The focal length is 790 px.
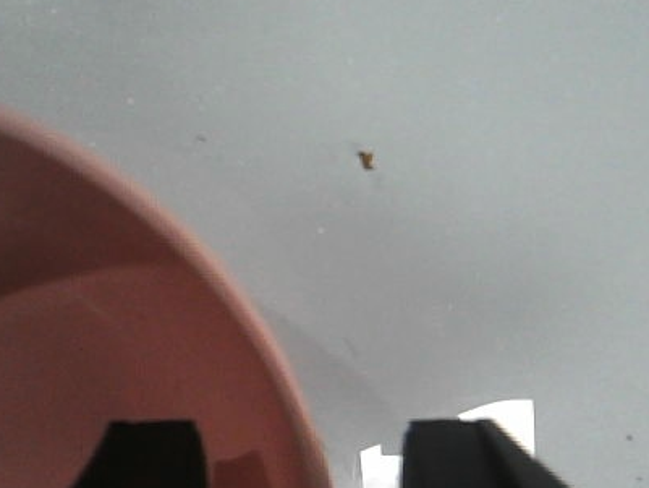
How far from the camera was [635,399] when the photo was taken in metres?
0.176

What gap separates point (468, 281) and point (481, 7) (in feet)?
0.188

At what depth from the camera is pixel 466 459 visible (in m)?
0.101

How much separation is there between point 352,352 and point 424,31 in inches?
2.73

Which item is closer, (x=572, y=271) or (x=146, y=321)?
(x=146, y=321)

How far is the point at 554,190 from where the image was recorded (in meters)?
0.173

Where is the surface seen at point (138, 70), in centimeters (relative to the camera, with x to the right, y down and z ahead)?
(-3.9, -3.6, 16.6)

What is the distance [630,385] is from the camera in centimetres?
17.6

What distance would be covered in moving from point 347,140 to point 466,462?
0.086 meters

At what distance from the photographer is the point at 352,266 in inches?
6.72

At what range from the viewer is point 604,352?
175 mm

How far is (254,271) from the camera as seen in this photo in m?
0.169

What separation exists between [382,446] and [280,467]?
3.1 cm

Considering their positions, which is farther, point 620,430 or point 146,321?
point 620,430

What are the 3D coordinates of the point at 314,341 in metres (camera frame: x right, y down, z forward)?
(-0.002, 0.021, 0.171)

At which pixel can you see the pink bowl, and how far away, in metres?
(16, 352), 0.152 metres

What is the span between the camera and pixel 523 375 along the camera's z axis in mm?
175
